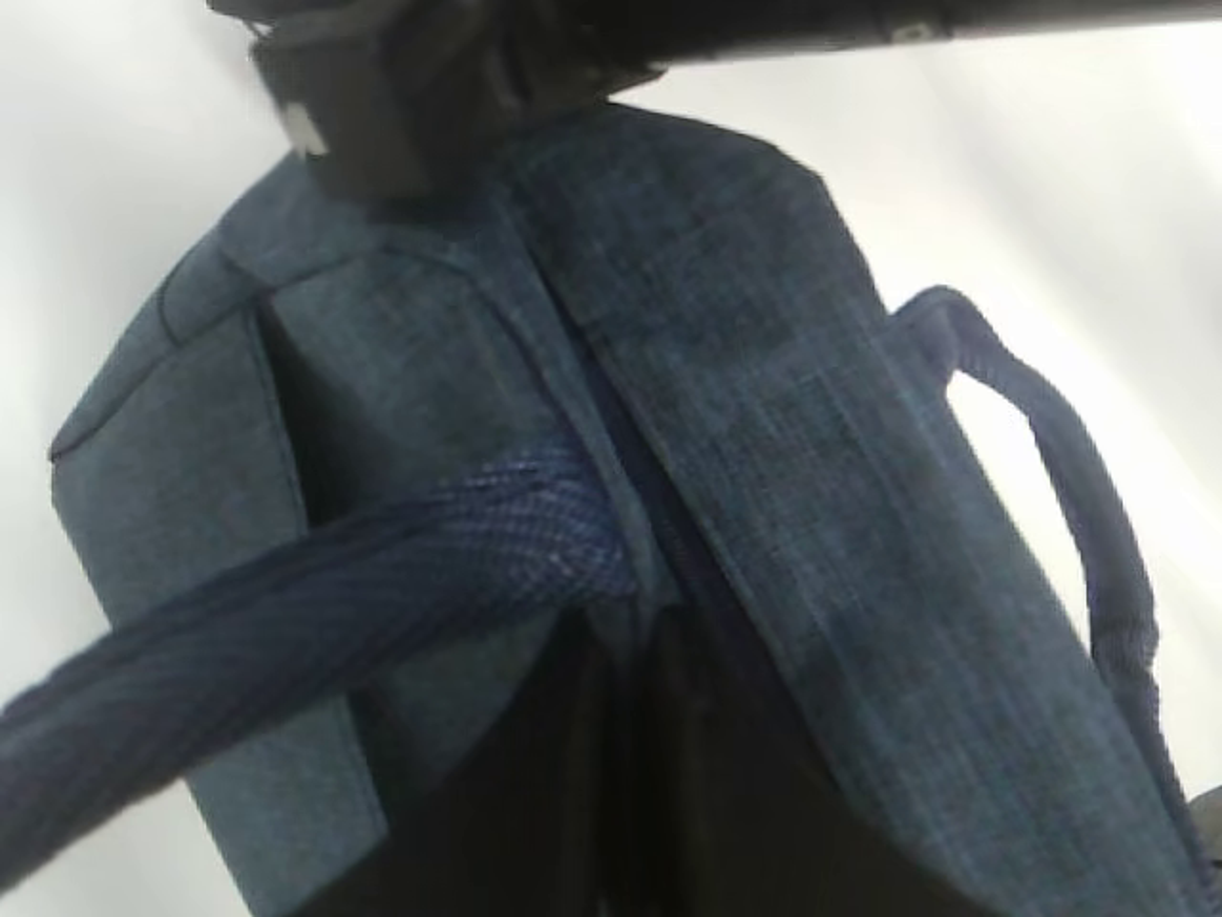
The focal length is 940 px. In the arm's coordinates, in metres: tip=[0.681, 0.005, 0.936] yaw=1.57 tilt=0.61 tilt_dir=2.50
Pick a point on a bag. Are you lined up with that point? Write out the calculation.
Bag: at (554, 554)
Going straight down, the gripper lands at: (401, 592)
Error right in the image ≈ -0.012 m (as if seen from straight overhead; perspective puts the point's pixel right of the landing spot)
Error up in the image ≈ 0.015 m
Image right, in the arm's axes = (cos(yaw), sin(yaw)) = (cos(1.57), sin(1.57)) = (0.001, 1.000)
Image up, in the arm's axes = (-sin(yaw), cos(yaw)) = (-1.000, 0.001)
Move = error right × image right + error up × image up = -0.012 × (0.001, 1.000) + 0.015 × (-1.000, 0.001) = (-0.015, -0.012) m
New position = tip + move = (0.681, 0.005) + (-0.015, -0.012) = (0.666, -0.007) m
Distance to move = √((-0.015)² + (-0.012)²) = 0.019 m
Lined up (within 0.02 m)? 0.019 < 0.02, so yes
